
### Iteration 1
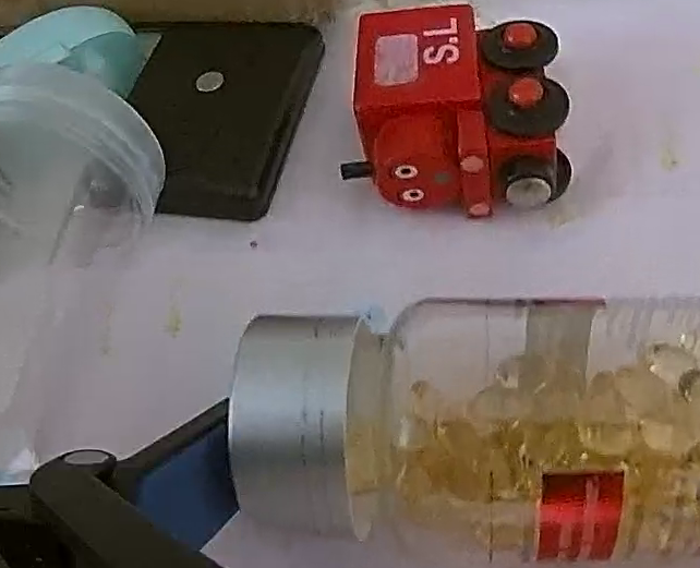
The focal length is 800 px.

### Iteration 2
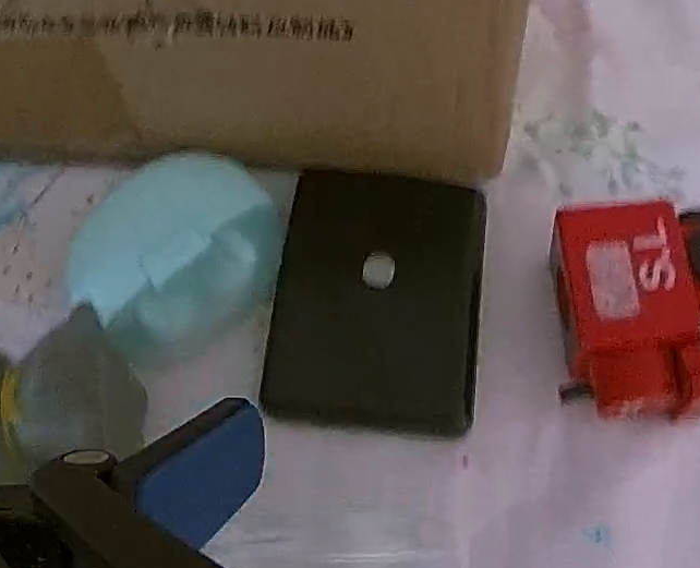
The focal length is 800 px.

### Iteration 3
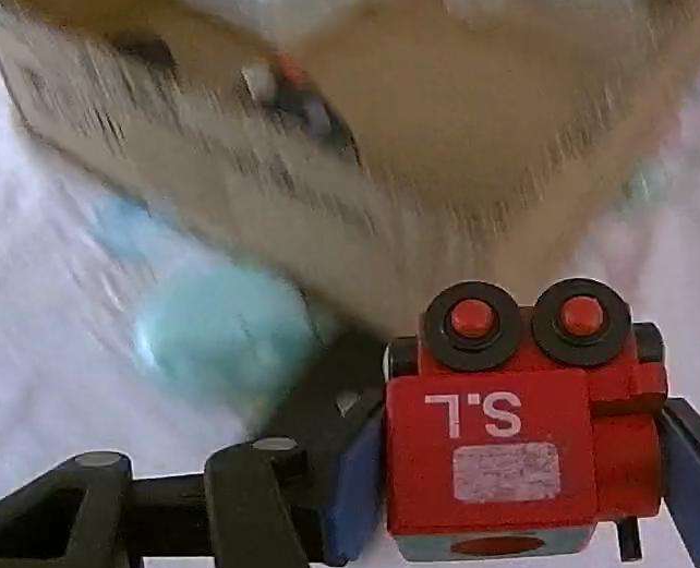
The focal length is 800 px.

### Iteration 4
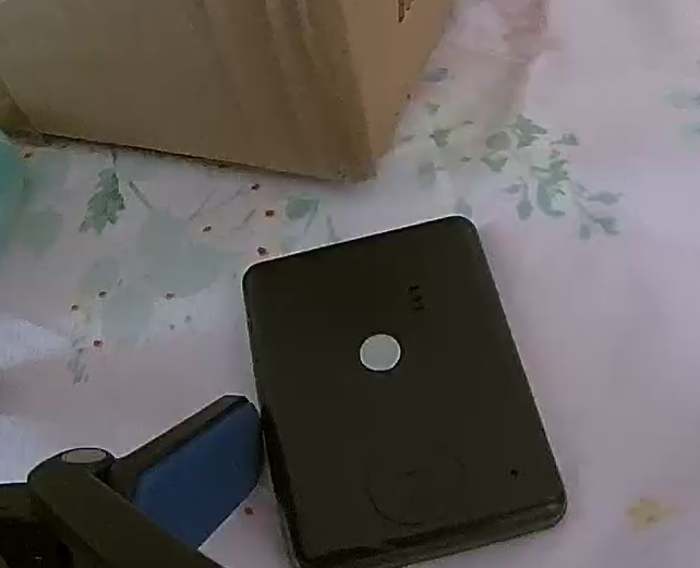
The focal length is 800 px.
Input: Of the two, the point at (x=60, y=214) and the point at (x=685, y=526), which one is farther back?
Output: point at (x=60, y=214)
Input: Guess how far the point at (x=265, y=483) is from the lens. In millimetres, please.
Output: 153
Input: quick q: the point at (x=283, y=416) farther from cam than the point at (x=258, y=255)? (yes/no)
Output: no
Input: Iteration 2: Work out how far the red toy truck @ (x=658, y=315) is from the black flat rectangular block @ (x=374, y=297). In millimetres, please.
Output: 68
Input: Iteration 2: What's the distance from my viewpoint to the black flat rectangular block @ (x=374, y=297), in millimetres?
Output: 198
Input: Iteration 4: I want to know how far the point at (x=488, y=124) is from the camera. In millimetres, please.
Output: 188
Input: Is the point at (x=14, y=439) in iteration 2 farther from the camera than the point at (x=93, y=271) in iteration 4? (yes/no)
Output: no
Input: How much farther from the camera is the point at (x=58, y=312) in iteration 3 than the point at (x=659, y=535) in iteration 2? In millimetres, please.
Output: 119
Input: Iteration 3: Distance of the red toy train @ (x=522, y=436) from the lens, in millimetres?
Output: 122
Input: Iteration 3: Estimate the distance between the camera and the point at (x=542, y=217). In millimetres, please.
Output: 225
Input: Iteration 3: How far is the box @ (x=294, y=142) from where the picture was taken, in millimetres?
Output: 220
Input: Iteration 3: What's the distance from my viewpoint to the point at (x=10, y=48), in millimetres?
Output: 302
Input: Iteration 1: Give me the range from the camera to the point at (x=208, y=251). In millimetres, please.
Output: 193
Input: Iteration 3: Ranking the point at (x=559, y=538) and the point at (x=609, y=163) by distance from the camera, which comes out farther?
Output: point at (x=609, y=163)
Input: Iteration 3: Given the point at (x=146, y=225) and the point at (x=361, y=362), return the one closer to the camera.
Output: point at (x=361, y=362)
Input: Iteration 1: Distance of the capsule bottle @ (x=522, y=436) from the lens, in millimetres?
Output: 113
